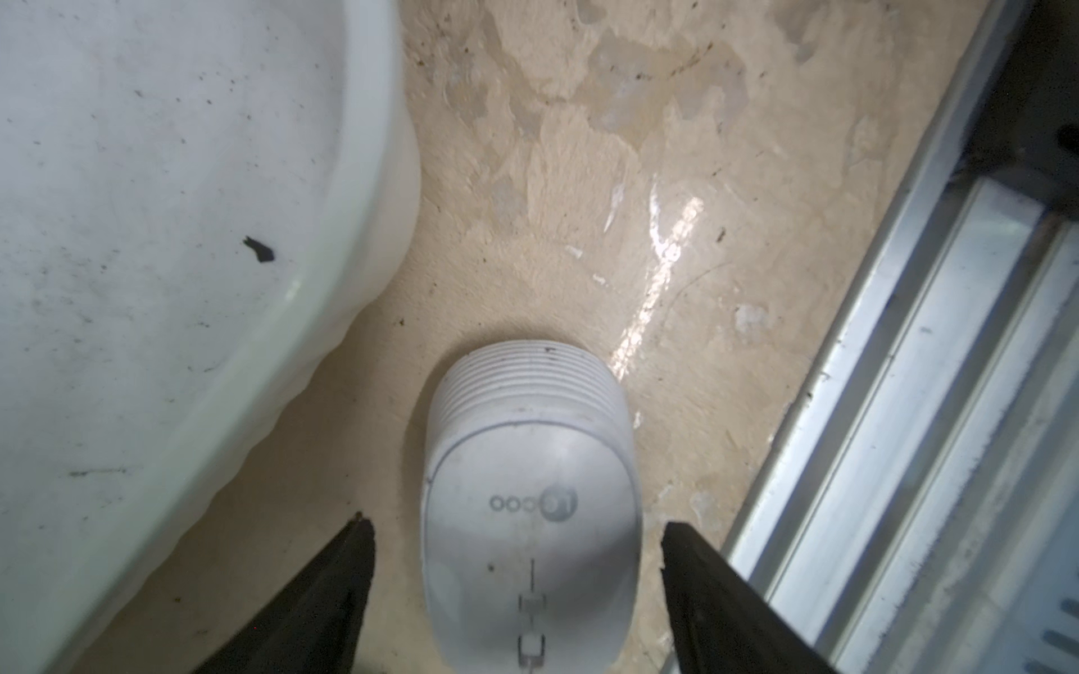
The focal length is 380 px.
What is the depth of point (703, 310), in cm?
11.2
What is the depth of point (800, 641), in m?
0.06
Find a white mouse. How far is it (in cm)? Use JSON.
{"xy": [530, 513], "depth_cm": 8.1}
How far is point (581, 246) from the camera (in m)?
0.11
